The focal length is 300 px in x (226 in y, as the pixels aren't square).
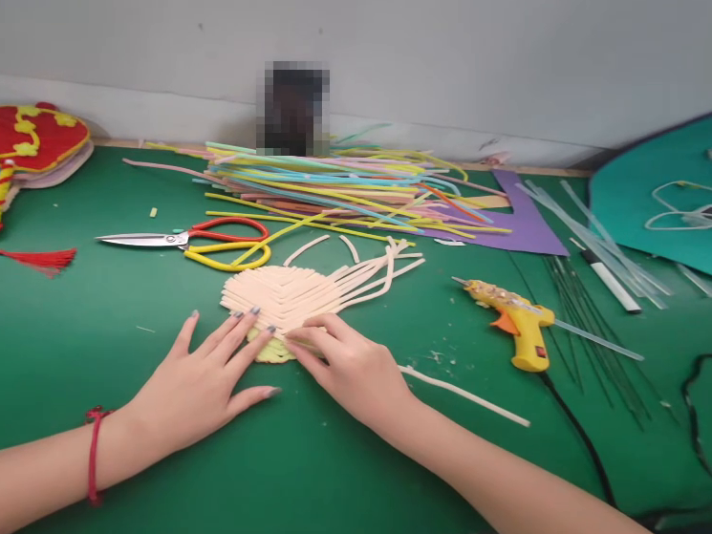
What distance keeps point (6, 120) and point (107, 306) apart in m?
0.358

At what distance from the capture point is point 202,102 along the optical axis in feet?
1.254

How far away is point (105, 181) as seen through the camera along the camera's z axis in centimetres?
32.8

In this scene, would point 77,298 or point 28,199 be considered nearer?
point 77,298

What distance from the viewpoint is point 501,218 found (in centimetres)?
56.4

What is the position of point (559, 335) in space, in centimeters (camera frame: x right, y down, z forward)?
(23.5, 10.7, 46.7)

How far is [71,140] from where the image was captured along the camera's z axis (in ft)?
0.972

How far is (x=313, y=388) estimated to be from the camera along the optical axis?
1.006ft

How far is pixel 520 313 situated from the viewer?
17.13 inches

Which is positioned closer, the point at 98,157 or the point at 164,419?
the point at 164,419

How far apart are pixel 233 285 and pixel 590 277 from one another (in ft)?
1.685

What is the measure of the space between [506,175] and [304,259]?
48.7cm

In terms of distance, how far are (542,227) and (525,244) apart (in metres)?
0.075

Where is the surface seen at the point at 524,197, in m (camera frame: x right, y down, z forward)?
(0.279, -0.164, 0.622)

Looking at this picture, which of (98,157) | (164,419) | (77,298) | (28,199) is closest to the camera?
(164,419)

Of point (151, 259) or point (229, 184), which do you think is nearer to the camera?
point (151, 259)

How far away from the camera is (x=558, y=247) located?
1.842 ft

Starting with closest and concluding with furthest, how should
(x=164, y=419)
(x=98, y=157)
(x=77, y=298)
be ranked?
(x=164, y=419) → (x=77, y=298) → (x=98, y=157)

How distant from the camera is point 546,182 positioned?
0.678 meters

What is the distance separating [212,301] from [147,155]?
327 millimetres

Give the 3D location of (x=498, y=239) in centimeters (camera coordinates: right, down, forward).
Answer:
(20.1, -5.8, 52.9)

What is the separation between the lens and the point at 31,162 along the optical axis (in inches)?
10.51

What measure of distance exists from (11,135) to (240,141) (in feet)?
1.024
